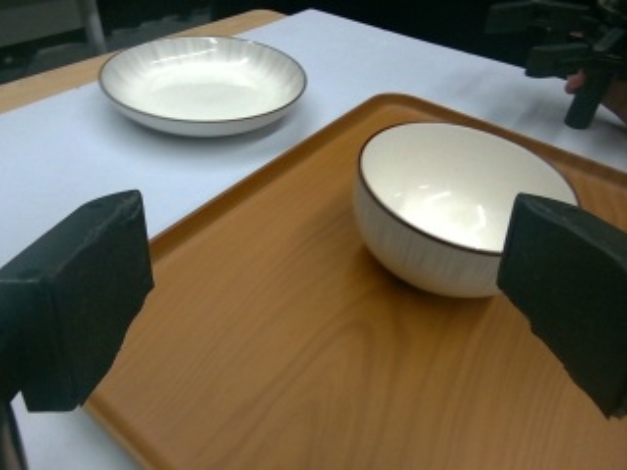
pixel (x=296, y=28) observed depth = 0.584 m
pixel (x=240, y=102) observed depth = 0.394 m
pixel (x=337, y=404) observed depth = 0.193 m
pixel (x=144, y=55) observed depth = 0.400 m
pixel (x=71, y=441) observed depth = 0.169 m
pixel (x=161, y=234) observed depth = 0.244 m
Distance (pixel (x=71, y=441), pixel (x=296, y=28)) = 0.562 m
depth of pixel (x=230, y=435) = 0.177 m
